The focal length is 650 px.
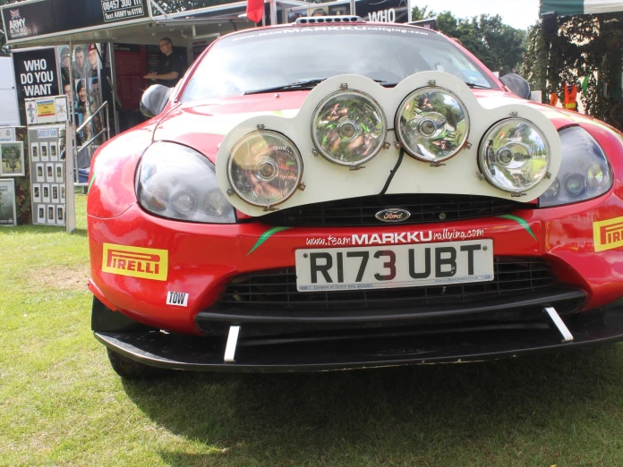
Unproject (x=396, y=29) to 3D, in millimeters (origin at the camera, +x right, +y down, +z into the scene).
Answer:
(451, -1091, 3468)

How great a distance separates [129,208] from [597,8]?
25.3 feet

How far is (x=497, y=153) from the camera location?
1.96 m

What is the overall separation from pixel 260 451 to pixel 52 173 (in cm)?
615

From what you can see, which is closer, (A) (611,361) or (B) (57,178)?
(A) (611,361)

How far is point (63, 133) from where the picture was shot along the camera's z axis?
7.24m

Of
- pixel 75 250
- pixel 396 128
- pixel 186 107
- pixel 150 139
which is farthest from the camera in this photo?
pixel 75 250

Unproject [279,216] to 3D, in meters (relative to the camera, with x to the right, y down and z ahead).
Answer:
(-0.10, -0.05, 1.98)

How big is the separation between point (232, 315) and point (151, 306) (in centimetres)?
28

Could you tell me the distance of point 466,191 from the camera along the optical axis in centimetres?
196

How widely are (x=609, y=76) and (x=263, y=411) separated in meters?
9.14

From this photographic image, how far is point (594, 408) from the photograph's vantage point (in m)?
2.24

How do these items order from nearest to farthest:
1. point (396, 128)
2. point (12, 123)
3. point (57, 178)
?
point (396, 128) → point (57, 178) → point (12, 123)

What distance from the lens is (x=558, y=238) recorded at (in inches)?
79.4

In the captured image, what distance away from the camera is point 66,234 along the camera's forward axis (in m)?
6.81

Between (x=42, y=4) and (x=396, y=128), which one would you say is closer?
(x=396, y=128)

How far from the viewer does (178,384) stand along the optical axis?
265 cm

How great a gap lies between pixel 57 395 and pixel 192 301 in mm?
1004

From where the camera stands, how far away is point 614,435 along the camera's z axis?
204 centimetres

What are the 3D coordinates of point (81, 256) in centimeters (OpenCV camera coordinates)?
(-197, 20, 558)

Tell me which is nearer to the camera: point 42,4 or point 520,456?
point 520,456

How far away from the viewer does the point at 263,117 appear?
188 cm

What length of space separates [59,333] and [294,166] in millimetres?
2125
